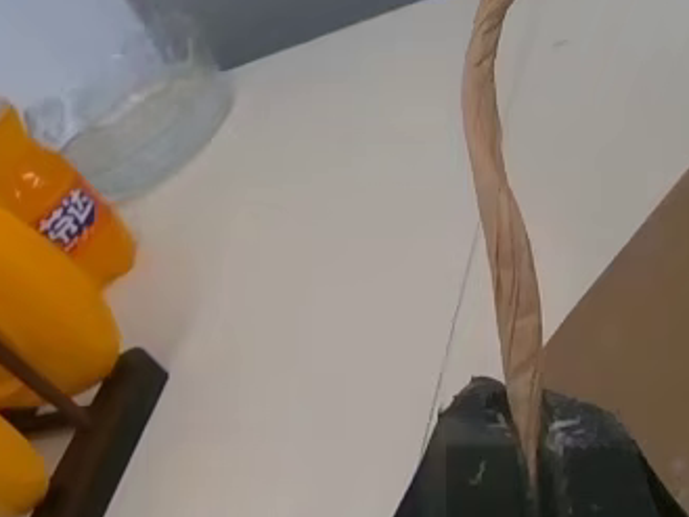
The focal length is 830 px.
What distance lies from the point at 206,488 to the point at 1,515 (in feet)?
0.283

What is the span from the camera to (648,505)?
0.214 feet

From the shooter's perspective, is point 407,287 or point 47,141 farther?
point 47,141

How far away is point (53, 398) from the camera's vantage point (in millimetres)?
384

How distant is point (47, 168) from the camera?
503 mm

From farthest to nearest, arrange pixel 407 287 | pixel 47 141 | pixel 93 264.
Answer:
1. pixel 47 141
2. pixel 93 264
3. pixel 407 287

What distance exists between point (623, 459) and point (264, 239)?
1.368 ft

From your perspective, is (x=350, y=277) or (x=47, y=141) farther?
(x=47, y=141)

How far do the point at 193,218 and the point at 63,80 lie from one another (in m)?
0.243

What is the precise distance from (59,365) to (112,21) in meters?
0.458

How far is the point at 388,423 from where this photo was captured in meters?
0.325

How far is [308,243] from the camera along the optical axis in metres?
0.452

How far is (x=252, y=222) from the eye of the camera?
0.503 m

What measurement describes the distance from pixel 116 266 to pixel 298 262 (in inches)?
5.76

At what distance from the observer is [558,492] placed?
0.067 meters

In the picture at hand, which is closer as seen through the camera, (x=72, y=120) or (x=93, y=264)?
(x=93, y=264)

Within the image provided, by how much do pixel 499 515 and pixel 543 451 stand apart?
1.1 cm

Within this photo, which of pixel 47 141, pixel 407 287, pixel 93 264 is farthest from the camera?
pixel 47 141

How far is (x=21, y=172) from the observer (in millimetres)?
492

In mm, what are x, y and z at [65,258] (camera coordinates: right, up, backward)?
(-111, -1, -350)

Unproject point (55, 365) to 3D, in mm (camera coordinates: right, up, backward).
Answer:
(-129, -49, -387)

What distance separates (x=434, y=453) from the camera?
0.247ft

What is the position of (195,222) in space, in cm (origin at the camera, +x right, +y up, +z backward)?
(-9.2, 2.1, -54.1)
